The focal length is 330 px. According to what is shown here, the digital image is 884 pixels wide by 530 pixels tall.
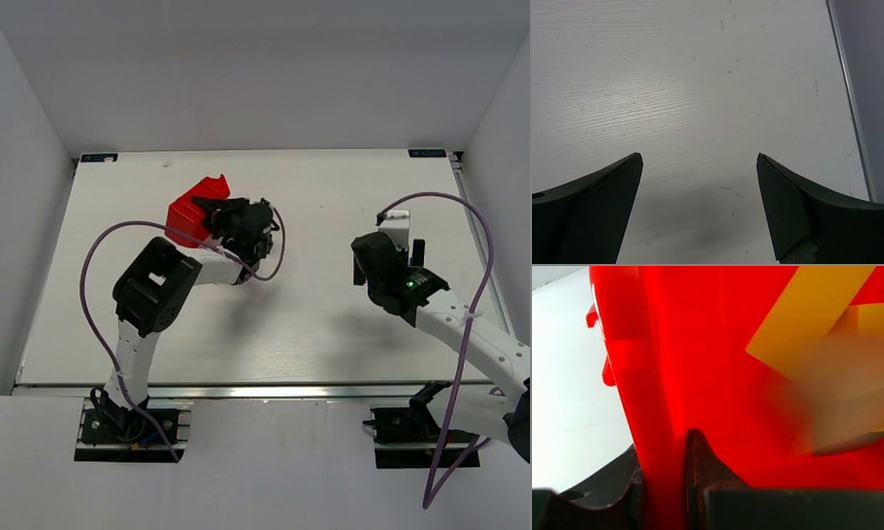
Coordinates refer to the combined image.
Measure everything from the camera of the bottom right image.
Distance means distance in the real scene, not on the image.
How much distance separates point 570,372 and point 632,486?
605 mm

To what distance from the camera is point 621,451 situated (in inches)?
24.55

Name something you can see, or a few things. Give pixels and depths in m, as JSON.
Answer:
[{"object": "bin wall", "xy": [668, 444], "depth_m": 0.085}]

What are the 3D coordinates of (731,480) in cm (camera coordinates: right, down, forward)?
(0.6, 2.1, 8.6)

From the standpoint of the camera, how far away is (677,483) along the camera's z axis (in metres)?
0.091

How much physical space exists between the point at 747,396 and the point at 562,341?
21.08 inches

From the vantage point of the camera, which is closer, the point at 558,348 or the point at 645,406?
the point at 645,406

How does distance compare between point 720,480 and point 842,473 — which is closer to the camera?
point 720,480

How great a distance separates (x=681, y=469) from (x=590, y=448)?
582 millimetres

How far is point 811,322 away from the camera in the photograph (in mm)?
177

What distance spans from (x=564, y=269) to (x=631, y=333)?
0.624 m

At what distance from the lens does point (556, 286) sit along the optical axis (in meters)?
0.617

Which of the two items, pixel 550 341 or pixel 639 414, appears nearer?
pixel 639 414

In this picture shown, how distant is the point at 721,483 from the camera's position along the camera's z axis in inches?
3.24

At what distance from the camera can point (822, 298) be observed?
171 mm

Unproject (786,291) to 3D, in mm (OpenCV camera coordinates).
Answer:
(40, -54, 169)

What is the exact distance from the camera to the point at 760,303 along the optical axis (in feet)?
0.566

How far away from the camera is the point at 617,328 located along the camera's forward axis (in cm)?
6.9
